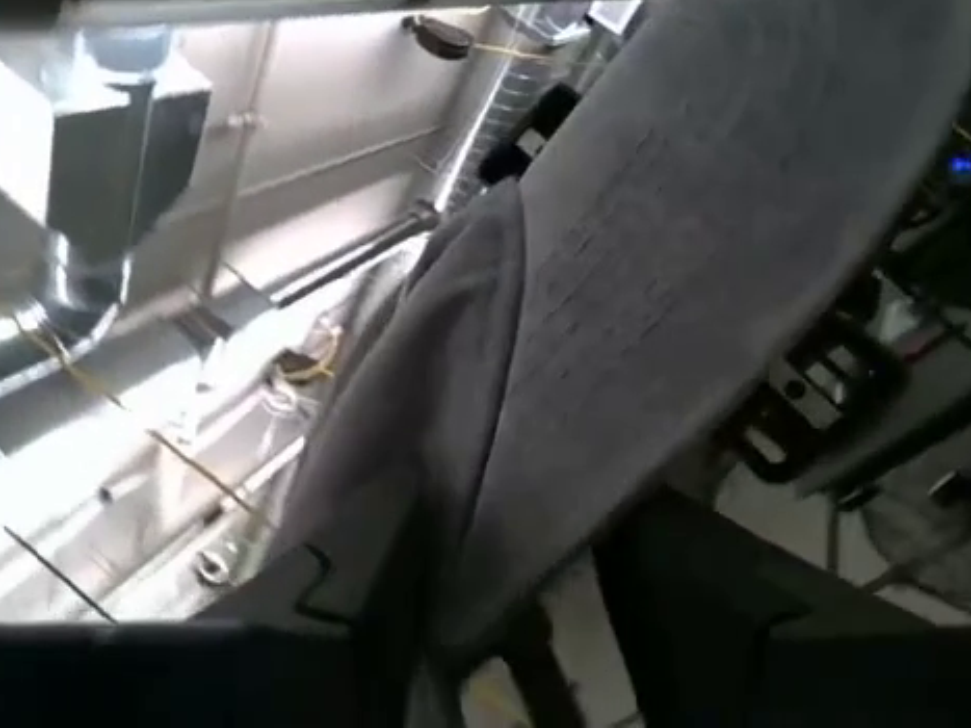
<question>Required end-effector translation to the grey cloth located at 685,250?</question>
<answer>right by 1.0 inches; up by 1.4 inches; forward by 0.1 inches</answer>
